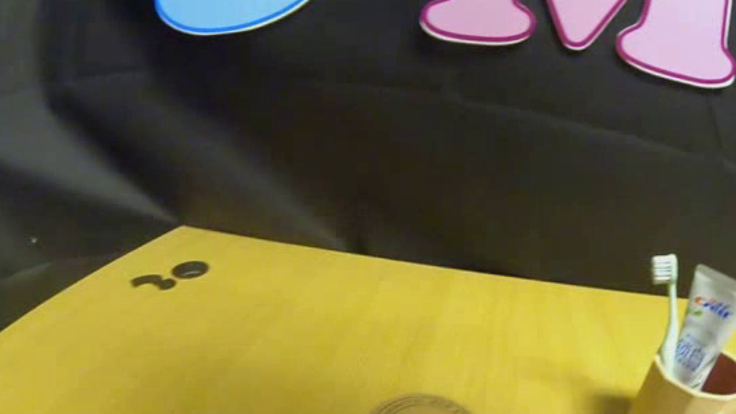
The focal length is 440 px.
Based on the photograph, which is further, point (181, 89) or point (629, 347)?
point (181, 89)

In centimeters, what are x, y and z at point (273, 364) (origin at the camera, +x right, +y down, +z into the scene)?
(-9.9, 16.3, 38.2)

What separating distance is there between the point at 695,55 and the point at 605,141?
0.163 meters

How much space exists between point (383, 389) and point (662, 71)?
0.475 meters

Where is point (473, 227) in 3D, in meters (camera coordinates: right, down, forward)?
(0.137, 0.030, 0.548)

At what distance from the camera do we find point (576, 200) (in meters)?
0.480

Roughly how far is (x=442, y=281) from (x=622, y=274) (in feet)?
0.828

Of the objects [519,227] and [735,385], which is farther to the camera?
[519,227]

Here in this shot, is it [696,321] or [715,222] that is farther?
[715,222]

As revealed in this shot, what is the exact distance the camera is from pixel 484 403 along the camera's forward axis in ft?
1.080

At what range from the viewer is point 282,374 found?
369mm

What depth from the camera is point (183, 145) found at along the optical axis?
23.80 inches

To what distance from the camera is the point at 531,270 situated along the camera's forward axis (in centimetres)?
54.9

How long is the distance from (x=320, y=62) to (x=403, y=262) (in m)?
0.331

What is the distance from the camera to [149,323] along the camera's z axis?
1.420 feet

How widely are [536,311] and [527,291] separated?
2.05 inches

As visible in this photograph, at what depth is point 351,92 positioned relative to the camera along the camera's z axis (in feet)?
1.643

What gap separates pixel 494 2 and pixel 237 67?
1.054ft

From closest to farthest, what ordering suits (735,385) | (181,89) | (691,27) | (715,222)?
(735,385), (691,27), (715,222), (181,89)

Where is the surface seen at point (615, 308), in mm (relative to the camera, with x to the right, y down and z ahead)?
(323, 151, 483)

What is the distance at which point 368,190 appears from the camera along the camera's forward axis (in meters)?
0.571

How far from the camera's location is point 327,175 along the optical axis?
578 millimetres

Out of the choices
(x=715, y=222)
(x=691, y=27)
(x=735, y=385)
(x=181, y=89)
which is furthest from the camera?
(x=181, y=89)
